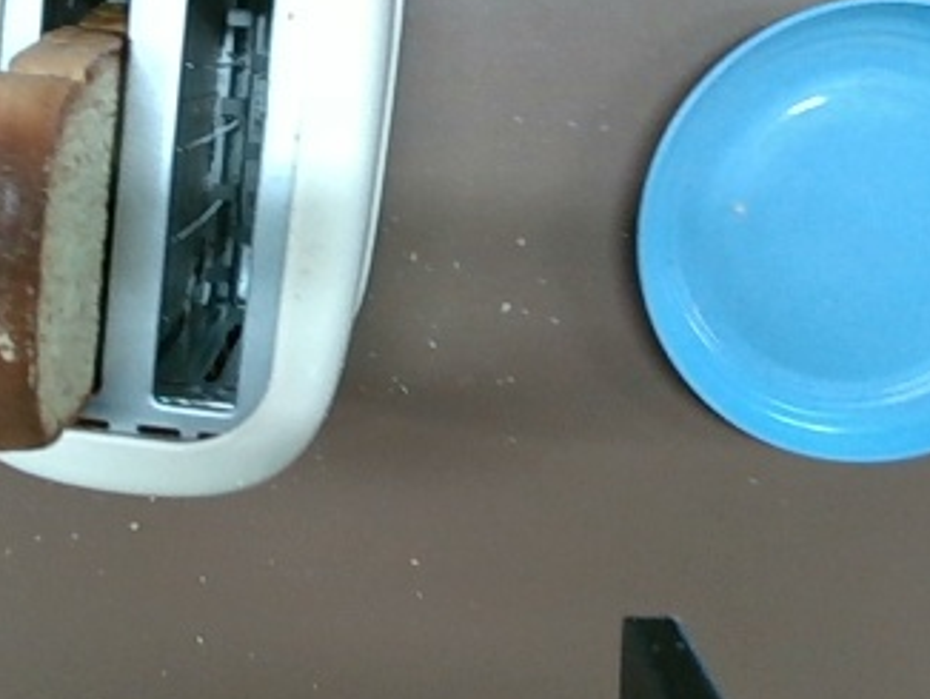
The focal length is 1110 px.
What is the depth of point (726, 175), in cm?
47.3
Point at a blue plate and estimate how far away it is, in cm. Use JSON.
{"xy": [882, 203], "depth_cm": 47.5}
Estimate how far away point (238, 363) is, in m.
0.351
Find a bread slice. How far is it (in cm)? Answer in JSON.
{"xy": [47, 126], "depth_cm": 25.5}
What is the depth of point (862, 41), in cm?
45.7
